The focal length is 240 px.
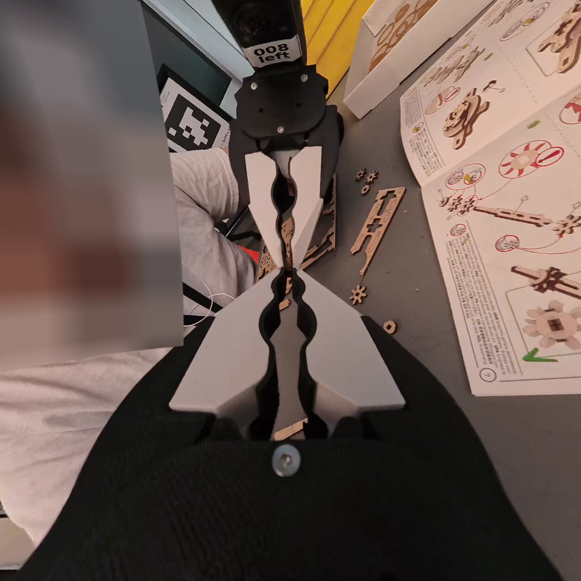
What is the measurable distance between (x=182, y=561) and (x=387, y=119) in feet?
1.154

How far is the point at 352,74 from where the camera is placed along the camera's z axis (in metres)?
0.326

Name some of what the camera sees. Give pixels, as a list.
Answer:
- strip (286, 239)
- white box (393, 46)

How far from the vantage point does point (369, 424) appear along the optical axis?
6.0cm

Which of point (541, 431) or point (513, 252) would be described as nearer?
point (541, 431)

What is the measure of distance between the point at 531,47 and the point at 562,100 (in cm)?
4.2

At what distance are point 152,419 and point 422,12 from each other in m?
0.464

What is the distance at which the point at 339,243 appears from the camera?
258mm

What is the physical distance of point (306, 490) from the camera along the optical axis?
4.6 centimetres

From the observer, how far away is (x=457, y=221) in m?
0.158

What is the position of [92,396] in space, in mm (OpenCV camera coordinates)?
(-217, 116, 267)

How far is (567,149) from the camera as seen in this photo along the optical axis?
12.4cm

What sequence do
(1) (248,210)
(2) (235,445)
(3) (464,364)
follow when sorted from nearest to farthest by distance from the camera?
(2) (235,445), (3) (464,364), (1) (248,210)

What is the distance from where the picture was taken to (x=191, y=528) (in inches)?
1.64

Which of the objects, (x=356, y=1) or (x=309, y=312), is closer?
(x=309, y=312)

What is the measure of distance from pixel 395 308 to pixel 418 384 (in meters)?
0.112

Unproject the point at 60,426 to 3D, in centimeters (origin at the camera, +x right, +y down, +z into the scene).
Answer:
(-22.9, 13.5, 24.3)

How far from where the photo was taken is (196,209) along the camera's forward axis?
409 millimetres
